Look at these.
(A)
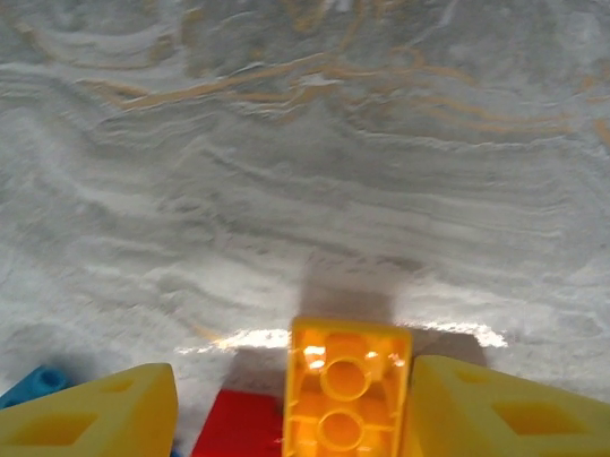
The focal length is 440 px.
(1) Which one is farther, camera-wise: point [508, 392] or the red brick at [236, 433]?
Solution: Of point [508, 392] and the red brick at [236, 433], the camera is farther from the red brick at [236, 433].
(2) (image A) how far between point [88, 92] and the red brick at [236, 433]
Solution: distance from point [88, 92] to the red brick at [236, 433] is roughly 111 millimetres
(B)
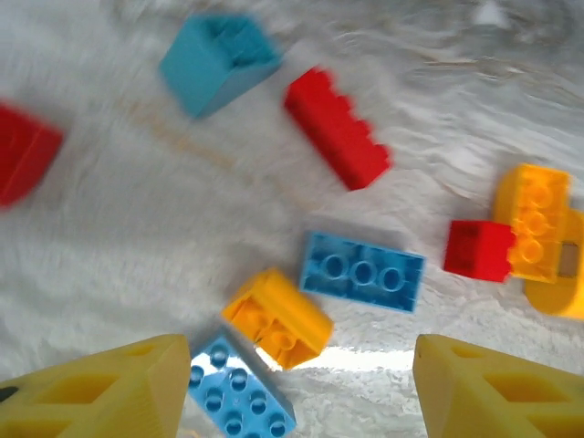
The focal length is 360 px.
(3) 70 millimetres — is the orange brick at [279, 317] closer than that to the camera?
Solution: No.
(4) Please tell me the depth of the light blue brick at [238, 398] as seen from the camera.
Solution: The image puts the light blue brick at [238, 398] at a depth of 184 millimetres.
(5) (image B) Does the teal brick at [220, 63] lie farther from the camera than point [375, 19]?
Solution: No.
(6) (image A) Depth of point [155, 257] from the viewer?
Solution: Point [155, 257] lies at roughly 140 millimetres from the camera.
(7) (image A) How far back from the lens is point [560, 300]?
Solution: Point [560, 300] sits 133 millimetres from the camera.
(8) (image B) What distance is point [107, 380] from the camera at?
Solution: In camera coordinates, point [107, 380] has a depth of 68 millimetres.
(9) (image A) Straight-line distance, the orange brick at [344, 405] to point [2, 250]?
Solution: As the crow flies, the orange brick at [344, 405] to point [2, 250] is 121 millimetres.
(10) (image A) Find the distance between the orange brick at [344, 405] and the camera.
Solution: From where the picture was taken, the orange brick at [344, 405] is about 123 millimetres away.
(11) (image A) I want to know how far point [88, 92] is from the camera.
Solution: The camera sees point [88, 92] at a depth of 130 millimetres.
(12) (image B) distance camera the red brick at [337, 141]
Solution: The camera is separated from the red brick at [337, 141] by 177 millimetres.
